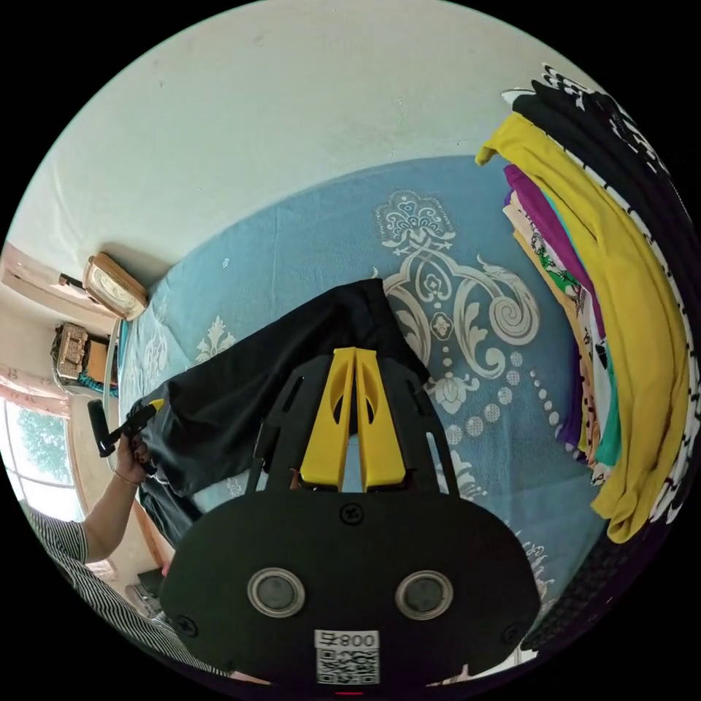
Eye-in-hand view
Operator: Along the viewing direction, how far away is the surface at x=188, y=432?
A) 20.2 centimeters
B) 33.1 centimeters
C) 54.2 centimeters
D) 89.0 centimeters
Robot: B
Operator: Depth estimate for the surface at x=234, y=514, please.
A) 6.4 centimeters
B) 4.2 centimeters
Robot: B
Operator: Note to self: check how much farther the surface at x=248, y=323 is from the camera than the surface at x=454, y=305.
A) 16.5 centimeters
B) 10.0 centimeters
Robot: B
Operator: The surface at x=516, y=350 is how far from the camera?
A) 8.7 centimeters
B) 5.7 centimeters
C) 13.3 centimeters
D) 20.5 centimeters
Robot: D
